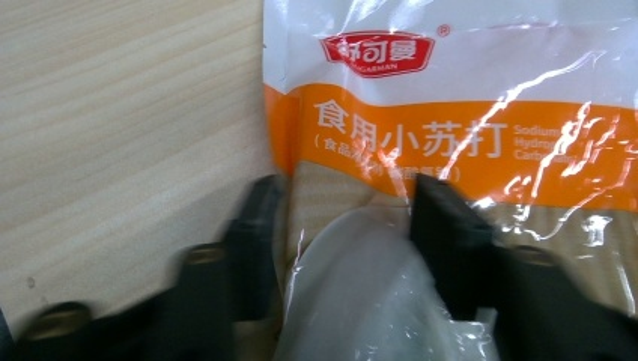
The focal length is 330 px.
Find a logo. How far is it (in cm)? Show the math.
Position in the image: (379, 54)
Edge pixels: (327, 54), (429, 54)
Span in pixels = 429 - 327 = 102 px
Actual span ≈ 3.3 cm
Distance = focal length * actual span / span in pixels = 330 * 3.3 / 102 = 10.7 cm
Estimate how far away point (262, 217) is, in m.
0.075
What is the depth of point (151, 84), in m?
0.129
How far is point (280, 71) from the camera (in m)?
0.112
